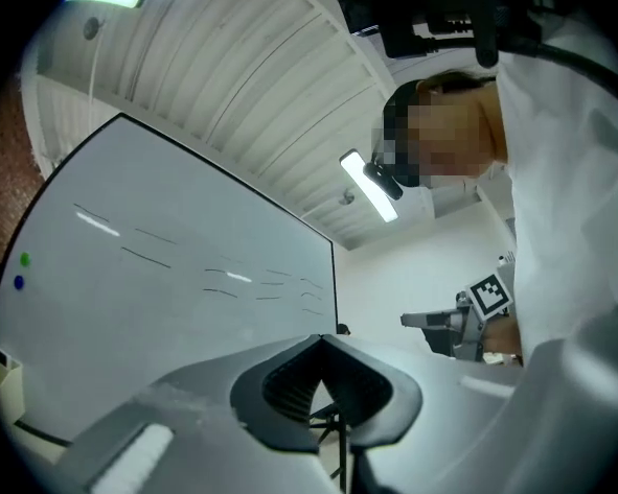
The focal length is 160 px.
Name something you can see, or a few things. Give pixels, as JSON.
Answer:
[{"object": "blue magnet", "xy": [19, 282]}, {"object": "green magnet", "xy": [23, 258]}, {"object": "whiteboard", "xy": [155, 296]}]

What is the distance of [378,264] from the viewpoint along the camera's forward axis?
2703mm

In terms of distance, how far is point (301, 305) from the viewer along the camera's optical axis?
0.634 metres

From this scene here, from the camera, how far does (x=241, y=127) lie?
4.501 ft

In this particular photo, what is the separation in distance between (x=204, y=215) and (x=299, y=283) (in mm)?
448

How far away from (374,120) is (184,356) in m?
2.079

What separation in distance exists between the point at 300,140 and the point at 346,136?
0.495 metres

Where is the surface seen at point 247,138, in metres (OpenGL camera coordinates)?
(-0.680, 1.192, -1.485)

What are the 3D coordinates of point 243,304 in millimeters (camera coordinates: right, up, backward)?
(-203, -176, -450)

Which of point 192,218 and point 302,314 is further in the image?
point 302,314

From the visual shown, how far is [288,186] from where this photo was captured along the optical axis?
2.092 m

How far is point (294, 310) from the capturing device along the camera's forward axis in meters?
0.593

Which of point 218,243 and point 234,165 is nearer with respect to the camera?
point 218,243

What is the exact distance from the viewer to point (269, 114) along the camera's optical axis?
50.20 inches

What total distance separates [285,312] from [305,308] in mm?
112

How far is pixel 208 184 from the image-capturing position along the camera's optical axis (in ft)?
1.595

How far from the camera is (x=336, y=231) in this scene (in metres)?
3.009

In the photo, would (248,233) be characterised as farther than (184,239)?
Yes
